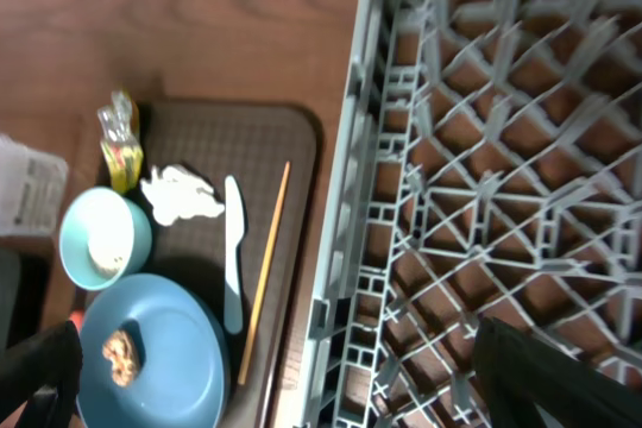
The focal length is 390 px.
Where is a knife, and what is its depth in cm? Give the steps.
Position in the image: (234, 209)
Opposite edges: (233, 333), (235, 180)
Span in pixels = √((235 - 233)² + (333 - 180)²) = 153 px
Real span ≈ 16.8 cm
Depth = focal length × real span / span in pixels = 390 × 16.8 / 153 = 42.8 cm
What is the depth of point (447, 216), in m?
0.342
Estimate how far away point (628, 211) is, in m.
0.288
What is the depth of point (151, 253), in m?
0.474
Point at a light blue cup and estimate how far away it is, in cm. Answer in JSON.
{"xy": [100, 208], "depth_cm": 48.6}
